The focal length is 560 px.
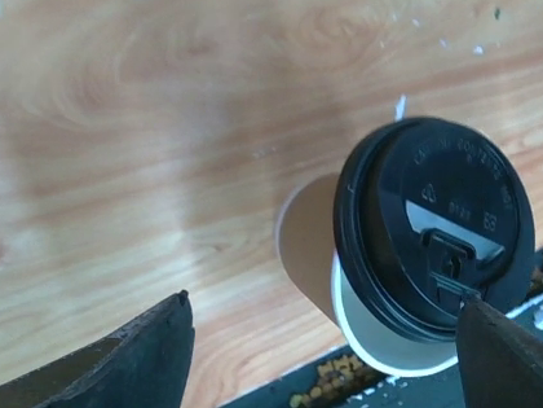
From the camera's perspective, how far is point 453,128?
21.4 cm

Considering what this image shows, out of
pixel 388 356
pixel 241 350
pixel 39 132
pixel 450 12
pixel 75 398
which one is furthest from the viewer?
pixel 450 12

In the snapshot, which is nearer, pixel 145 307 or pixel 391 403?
pixel 145 307

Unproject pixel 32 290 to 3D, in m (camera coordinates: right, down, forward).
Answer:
(-0.102, 0.038, 0.250)

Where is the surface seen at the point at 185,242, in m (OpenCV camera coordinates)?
(-0.040, 0.019, 0.272)

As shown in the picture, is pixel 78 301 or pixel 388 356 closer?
pixel 388 356

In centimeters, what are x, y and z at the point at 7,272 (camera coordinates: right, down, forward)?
(-11.0, 2.9, 24.5)

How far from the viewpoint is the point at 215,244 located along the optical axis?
27.7 cm

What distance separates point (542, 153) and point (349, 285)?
0.729ft

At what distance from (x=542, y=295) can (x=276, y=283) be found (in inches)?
8.16

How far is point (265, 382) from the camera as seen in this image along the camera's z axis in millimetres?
297

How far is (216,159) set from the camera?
27.3 cm

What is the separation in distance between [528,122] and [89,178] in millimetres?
262

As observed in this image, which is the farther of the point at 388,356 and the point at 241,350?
the point at 241,350

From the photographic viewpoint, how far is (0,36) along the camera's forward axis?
0.235 metres

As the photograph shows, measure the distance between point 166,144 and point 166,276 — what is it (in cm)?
6.2

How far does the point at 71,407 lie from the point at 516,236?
0.186 metres

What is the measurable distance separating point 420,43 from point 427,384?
207 mm

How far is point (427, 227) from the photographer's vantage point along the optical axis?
199 mm

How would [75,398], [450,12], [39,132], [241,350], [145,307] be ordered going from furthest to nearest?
[450,12], [241,350], [145,307], [39,132], [75,398]

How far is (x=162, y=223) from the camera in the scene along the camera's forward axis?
26.7 centimetres

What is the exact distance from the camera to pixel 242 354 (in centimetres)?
29.0

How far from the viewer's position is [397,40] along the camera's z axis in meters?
0.301
